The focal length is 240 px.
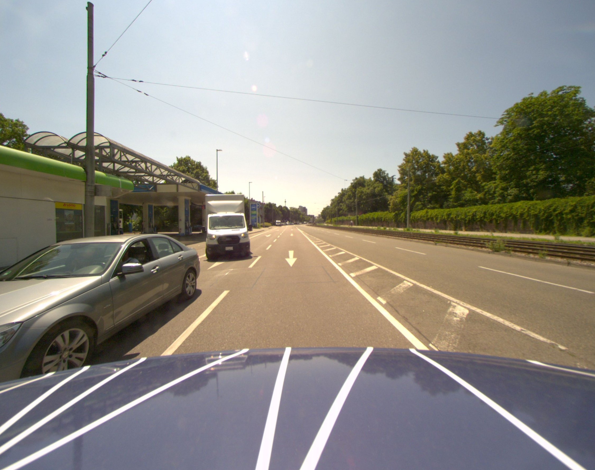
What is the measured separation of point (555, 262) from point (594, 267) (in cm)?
94

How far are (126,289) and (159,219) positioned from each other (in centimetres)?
6939

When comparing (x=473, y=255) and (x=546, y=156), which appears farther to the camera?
(x=546, y=156)

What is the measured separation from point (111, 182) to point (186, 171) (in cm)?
4216

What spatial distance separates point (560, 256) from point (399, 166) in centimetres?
4102

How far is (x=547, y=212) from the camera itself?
2058 cm

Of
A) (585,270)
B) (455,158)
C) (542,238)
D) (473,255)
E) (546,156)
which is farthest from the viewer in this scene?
(455,158)

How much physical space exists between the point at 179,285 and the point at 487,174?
43.6m

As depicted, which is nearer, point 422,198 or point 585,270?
point 585,270

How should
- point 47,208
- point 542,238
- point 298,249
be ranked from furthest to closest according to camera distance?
point 542,238 > point 298,249 > point 47,208

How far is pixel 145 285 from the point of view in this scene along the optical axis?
142 inches

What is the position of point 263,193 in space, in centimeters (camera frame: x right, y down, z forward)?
(-1029, -1247, 7208)

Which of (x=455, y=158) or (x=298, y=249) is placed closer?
(x=298, y=249)

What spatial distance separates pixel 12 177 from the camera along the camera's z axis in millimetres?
8077

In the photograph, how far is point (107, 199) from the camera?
33.4 ft

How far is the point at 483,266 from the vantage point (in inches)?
351

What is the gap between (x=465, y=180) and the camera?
39.6 m

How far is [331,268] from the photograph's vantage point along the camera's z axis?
8.64 m

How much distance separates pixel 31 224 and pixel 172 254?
28.3 feet

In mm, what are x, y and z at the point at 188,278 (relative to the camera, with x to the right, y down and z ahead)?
(-2317, 913, 5047)

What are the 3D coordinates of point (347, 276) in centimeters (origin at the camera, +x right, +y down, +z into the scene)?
(147, 123, 735)

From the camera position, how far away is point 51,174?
8.37 m

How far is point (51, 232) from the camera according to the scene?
9.54m
